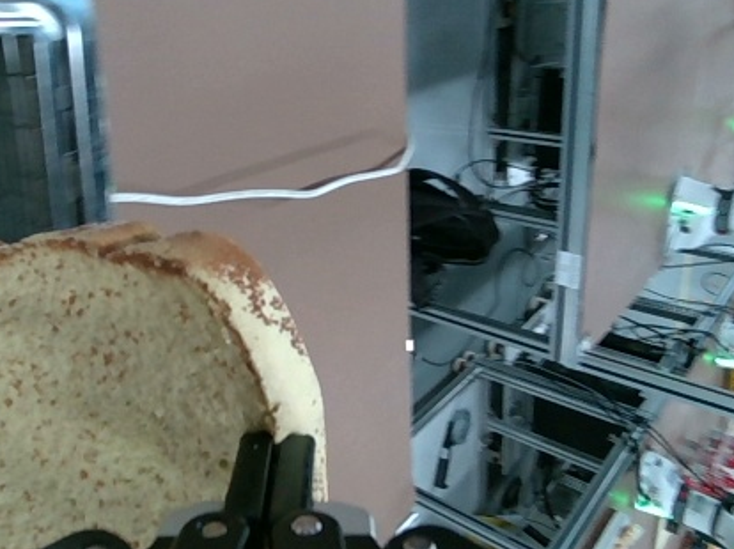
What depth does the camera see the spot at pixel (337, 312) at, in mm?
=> 801
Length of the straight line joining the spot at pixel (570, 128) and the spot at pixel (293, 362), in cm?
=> 130.2
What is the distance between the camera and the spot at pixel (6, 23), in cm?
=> 27.0
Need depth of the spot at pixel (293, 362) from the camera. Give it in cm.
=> 15.7
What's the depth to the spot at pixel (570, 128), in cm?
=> 135.3
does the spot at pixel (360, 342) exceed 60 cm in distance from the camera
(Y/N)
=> Y
